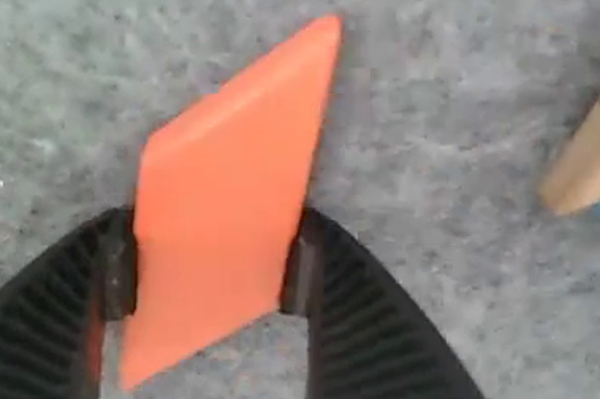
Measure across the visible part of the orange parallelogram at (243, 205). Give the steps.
Real size ≈ 2.6 cm
Endpoints: (138, 181), (300, 219)
Size in pixels = √((300 - 138)² + (219 - 181)²) = 166 px
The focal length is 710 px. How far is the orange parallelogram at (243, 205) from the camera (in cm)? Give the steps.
Distance = focal length × real size / size in pixels = 710 × 2.6 / 166 = 11.1 cm
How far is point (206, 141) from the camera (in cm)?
10.3
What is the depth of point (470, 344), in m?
0.13
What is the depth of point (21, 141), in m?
0.11
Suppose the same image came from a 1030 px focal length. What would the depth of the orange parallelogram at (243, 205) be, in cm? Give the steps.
Distance = focal length × real size / size in pixels = 1030 × 2.6 / 166 = 16.1 cm
